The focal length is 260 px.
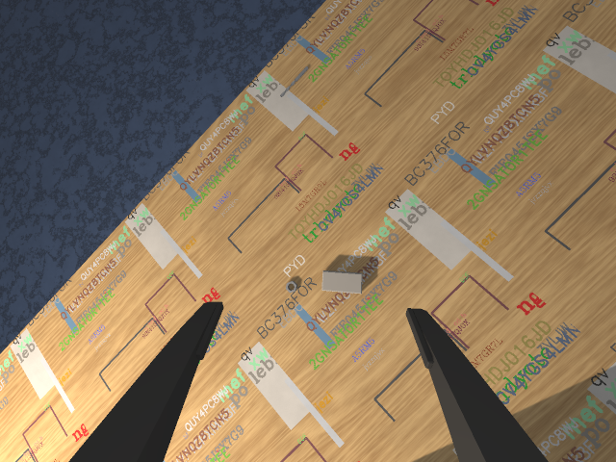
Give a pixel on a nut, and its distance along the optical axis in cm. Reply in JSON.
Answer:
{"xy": [288, 288], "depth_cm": 40.2}

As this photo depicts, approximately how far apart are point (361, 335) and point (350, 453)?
163 millimetres

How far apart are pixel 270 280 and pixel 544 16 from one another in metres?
0.582

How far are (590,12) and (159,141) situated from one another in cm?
141.9

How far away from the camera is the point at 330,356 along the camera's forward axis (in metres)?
0.384

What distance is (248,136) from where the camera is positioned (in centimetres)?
45.6

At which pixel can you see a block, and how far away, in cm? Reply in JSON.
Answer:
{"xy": [342, 281], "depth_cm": 37.1}

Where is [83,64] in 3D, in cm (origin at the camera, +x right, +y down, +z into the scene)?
(-121.5, -90.3, 138.7)

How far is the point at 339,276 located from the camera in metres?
0.372

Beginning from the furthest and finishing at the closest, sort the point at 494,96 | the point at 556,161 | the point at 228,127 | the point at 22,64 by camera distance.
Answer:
the point at 22,64 > the point at 228,127 > the point at 494,96 > the point at 556,161

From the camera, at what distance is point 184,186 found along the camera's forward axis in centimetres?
46.8

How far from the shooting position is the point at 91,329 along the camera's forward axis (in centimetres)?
46.6

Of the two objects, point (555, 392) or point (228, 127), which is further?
point (228, 127)

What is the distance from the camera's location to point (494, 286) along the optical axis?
356 millimetres

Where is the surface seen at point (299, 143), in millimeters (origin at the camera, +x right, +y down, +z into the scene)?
(-14, -148, 436)

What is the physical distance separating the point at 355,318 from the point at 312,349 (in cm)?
8.2

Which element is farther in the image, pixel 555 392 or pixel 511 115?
pixel 511 115

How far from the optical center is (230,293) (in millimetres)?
426

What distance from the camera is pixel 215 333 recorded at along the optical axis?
0.422 metres
